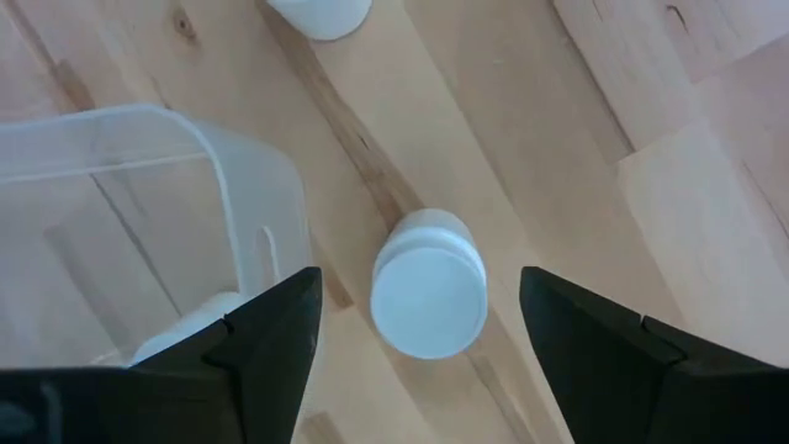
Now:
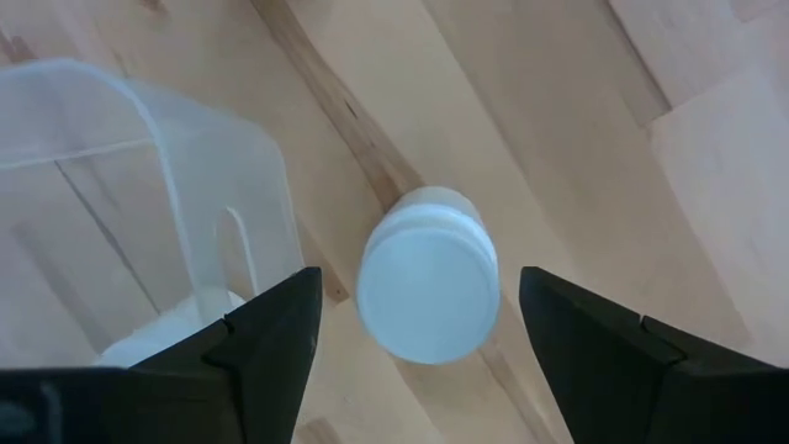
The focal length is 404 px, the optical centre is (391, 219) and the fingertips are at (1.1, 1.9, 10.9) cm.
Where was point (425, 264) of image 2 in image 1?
[428, 277]
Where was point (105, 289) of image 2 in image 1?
[131, 292]
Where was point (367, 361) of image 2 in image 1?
[367, 361]
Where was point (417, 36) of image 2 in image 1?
[423, 81]
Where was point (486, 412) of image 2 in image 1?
[470, 408]
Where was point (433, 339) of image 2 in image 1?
[431, 338]
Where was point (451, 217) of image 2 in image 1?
[448, 238]
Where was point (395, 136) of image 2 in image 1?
[401, 166]
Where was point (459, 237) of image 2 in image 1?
[454, 255]
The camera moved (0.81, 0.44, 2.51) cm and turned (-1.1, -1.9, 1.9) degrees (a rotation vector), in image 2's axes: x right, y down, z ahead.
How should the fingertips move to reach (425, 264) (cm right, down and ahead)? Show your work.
Same point in image 1: (428, 277)
Lens distortion: small
Corrected for the turn = (428, 277) rotated by (1.1, 1.9, -1.9) degrees = (443, 268)
Parallax in x = 443 − 425 = 18 px
Pixels from centre = 443 − 391 = 52 px
Depth = (focal length × move right − pixels from centre × move ahead) / parallax = (404 × 0.81 − 52 × 2.51) / 18 = (327.24 − 130.52) / 18 = 196.72 / 18 = 10.9 cm
Right of the camera = (x − centre x) × depth / focal length = (425 − 391) × 10.9 / 404 = 0.9 cm
Down from the camera = (y − centre y) × depth / focal length = (264 − 219) × 10.9 / 404 = 1.2 cm
Offset = (right, down, depth) − fingertips = (0.9, 1.2, 10.9) − (1.1, 1.9, 10.9) = (-0.2, -0.7, 0.0) cm
Between the fingers? yes
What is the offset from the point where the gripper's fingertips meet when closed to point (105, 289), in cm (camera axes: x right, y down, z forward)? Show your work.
Same point in image 1: (131, 292)
Lens distortion: small
Corrected for the turn = (131, 292) rotated by (1.1, 1.9, -1.9) degrees = (153, 291)
Parallax in x = 153 − 105 = 48 px
Pixels from centre = 153 − 391 = -238 px
Depth = (focal length × move right − pixels from centre × move ahead) / parallax = (404 × 0.81 − (-238) × 2.51) / 48 = (327.24 − (-597.38)) / 48 = 924.62 / 48 = 19.3 cm
Right of the camera ≈ -13.9 cm
Down from the camera ≈ 3.3 cm
Offset = (right, down, depth) − fingertips = (-13.9, 3.3, 19.3) − (1.1, 1.9, 10.9) = (-15.0, 1.4, 8.4) cm
Between the fingers? no
